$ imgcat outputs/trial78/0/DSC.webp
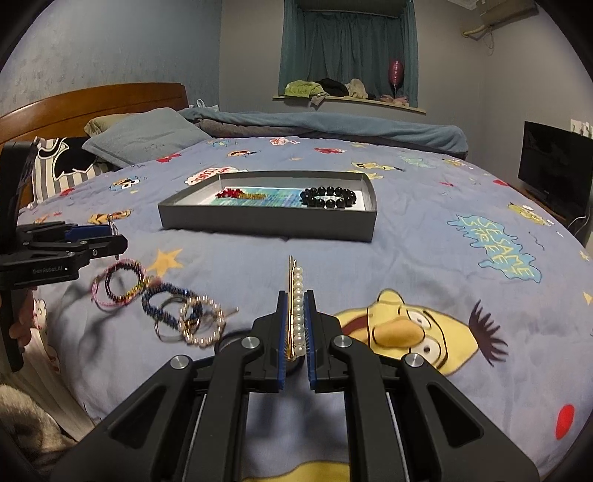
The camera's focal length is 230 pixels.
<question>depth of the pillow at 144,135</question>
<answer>0.84m</answer>
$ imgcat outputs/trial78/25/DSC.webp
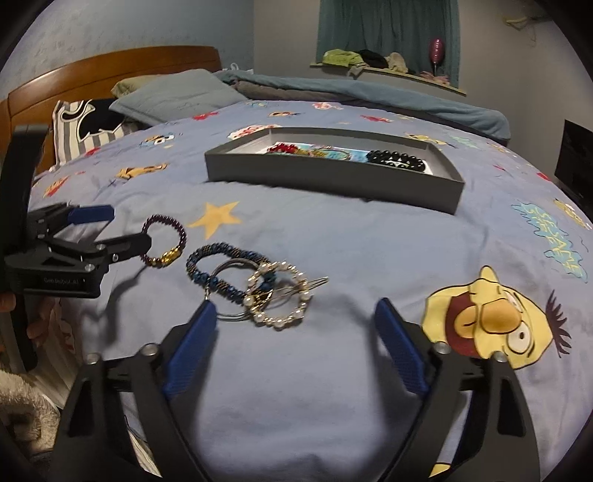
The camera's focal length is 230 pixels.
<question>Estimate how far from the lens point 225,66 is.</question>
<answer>1.58m</answer>
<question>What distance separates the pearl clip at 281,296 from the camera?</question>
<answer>0.14m</answer>
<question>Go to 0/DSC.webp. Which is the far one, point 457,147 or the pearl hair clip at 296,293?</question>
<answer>point 457,147</answer>
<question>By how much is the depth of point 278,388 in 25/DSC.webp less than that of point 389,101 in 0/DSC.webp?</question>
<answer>1.97m</answer>
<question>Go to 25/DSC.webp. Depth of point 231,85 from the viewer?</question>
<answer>1.17m</answer>
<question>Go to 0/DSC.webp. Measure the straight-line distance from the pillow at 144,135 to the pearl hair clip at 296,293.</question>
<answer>1.15m</answer>
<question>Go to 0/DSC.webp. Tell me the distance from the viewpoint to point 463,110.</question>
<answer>1.61m</answer>
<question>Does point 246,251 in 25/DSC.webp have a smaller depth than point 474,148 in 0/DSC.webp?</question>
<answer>yes</answer>
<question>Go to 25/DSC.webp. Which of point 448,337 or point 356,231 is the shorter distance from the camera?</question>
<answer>point 448,337</answer>
